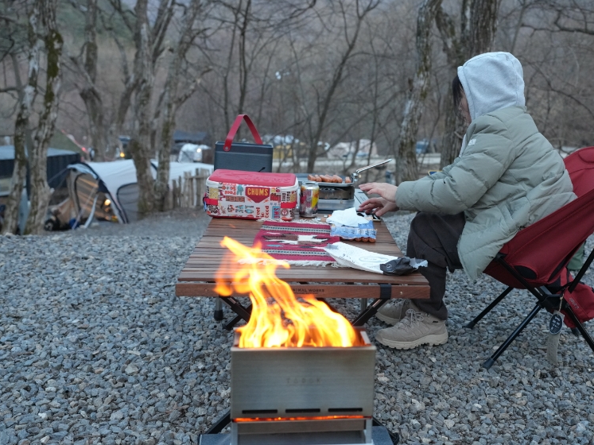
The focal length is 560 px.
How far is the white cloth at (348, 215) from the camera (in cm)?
281.1
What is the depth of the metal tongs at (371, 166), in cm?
332.7
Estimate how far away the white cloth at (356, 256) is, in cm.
216.8
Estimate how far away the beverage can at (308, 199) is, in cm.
300.6
